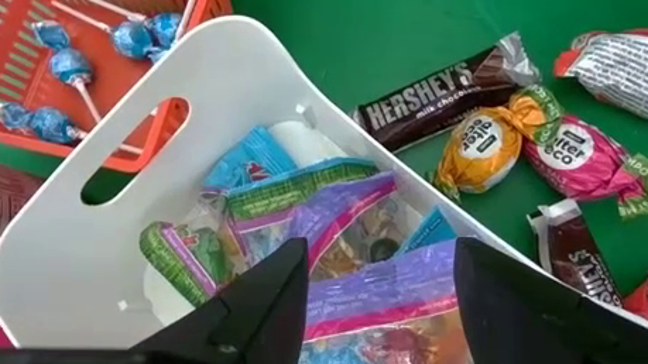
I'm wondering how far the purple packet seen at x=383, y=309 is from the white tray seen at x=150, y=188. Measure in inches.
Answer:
approx. 4.4in
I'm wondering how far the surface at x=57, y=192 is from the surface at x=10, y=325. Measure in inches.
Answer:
approx. 1.9in
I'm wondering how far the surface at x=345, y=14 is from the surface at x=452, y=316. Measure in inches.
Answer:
approx. 6.6in
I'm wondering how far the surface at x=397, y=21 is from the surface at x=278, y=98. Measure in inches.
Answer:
approx. 3.3in
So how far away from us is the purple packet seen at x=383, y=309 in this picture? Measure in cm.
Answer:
approx. 15.6cm
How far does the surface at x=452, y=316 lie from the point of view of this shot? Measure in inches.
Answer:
approx. 6.3in
